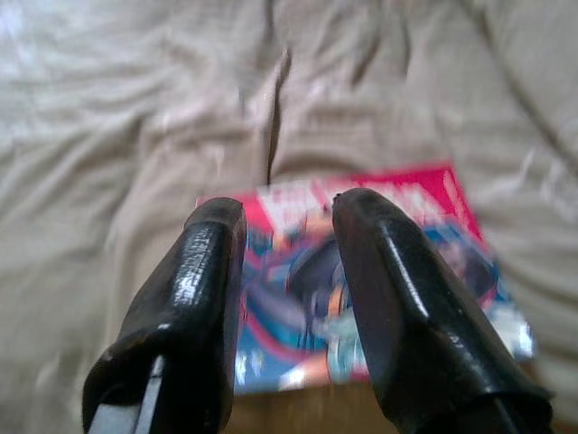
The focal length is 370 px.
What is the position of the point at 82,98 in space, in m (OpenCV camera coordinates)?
(-0.240, -0.134, 0.425)

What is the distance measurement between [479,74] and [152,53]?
37.7cm

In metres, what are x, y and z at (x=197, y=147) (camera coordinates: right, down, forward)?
(-0.087, -0.063, 0.355)

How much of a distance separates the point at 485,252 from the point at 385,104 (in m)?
0.17

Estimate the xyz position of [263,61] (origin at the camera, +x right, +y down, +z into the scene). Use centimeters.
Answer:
(-2.6, -17.1, 41.3)

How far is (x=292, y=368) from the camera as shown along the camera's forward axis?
22.5 cm

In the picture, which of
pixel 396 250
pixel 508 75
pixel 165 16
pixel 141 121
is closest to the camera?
pixel 396 250

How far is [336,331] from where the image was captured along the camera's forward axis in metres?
0.23

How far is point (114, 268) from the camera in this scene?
0.998 feet

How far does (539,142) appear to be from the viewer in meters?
0.29

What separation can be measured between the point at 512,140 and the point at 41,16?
643mm

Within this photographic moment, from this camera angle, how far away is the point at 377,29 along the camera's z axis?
0.42 meters

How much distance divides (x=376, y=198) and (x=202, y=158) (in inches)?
11.28

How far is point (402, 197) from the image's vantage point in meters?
0.28

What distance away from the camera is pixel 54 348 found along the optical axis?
0.28 metres

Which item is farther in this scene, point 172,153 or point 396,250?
point 172,153

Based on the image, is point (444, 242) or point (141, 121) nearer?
point (444, 242)

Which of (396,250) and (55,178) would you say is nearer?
(396,250)

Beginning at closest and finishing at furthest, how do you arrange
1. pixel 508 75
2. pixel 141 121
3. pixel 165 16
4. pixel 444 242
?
pixel 444 242, pixel 508 75, pixel 141 121, pixel 165 16

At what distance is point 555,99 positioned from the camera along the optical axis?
28.2 centimetres

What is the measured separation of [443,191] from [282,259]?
13.7 centimetres

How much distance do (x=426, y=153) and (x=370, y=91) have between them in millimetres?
97

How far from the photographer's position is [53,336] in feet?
0.92
